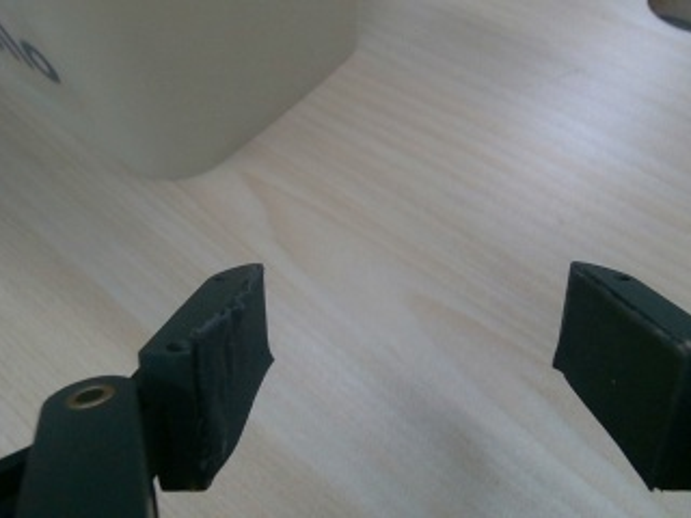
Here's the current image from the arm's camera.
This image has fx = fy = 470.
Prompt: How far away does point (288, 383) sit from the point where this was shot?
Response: 15.2 cm

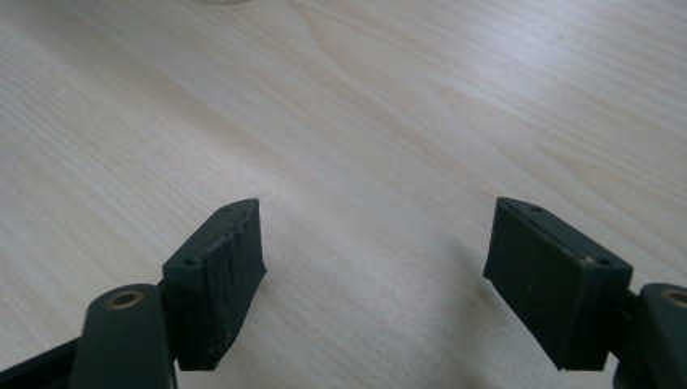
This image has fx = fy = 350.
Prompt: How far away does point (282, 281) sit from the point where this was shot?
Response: 10.9 cm

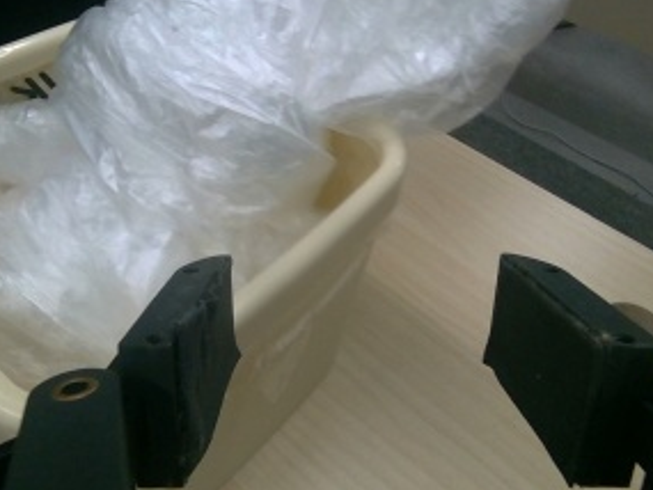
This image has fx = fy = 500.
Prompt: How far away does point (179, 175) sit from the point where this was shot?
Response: 17.3 cm

